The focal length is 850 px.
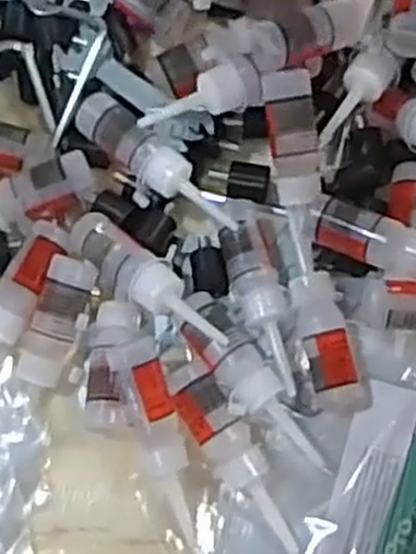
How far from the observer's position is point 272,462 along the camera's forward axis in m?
0.459

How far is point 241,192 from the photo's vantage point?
1.613ft

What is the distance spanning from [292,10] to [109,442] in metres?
0.253

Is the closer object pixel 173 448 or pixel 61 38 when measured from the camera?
pixel 173 448

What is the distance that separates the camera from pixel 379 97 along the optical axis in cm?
48.4

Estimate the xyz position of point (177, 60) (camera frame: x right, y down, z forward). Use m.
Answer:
(-0.018, -0.127, 0.510)

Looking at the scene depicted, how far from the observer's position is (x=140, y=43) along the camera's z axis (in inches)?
20.67

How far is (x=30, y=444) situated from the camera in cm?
46.3

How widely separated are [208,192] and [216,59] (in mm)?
77

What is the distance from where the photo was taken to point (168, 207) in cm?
49.2

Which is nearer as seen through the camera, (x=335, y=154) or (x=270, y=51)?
(x=270, y=51)

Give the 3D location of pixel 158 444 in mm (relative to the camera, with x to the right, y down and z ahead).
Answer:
(-25, 86, 436)

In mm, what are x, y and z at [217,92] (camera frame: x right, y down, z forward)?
(5, -100, 468)

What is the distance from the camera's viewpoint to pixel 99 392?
0.455 m

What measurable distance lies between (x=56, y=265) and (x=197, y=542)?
0.167 meters

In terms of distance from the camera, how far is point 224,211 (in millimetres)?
472

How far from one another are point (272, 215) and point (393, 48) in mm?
111

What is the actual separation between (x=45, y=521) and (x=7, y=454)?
42 millimetres

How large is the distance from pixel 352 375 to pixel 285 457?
0.190ft

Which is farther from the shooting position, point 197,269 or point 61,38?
point 61,38

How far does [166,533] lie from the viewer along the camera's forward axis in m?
0.450
